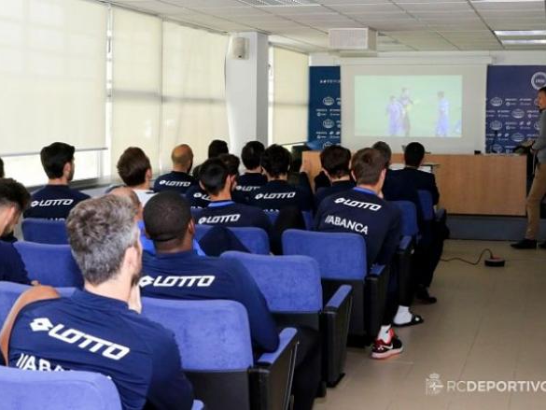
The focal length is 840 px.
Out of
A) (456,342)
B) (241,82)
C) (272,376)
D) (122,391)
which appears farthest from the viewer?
(241,82)

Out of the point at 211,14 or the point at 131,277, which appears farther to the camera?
the point at 211,14

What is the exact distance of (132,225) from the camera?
209 centimetres

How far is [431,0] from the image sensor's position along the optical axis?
7.97 metres

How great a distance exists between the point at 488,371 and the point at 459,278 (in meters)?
2.99

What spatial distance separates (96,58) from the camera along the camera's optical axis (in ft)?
28.6

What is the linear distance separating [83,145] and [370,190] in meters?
4.47

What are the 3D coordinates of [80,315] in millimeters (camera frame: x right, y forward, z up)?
(-469, 2047, -268)

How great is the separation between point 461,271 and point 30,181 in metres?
4.24

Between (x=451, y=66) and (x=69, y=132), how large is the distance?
741 cm

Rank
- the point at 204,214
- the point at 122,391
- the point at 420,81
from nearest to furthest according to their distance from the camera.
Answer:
the point at 122,391 → the point at 204,214 → the point at 420,81

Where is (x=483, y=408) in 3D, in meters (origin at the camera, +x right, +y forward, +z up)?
(1.06, 4.28, -1.03)

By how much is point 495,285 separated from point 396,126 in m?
6.78

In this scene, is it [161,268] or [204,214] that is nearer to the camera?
[161,268]

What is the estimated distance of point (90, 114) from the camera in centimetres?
868

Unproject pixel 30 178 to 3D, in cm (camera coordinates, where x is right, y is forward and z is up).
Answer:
(-231, 798, 25)

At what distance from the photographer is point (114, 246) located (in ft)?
6.77

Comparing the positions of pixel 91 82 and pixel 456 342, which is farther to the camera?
pixel 91 82

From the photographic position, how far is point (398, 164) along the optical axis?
10.1 metres

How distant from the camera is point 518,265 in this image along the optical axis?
861 centimetres

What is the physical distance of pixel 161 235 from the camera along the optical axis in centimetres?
298

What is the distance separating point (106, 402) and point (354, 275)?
2.81m

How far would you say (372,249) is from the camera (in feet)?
15.6
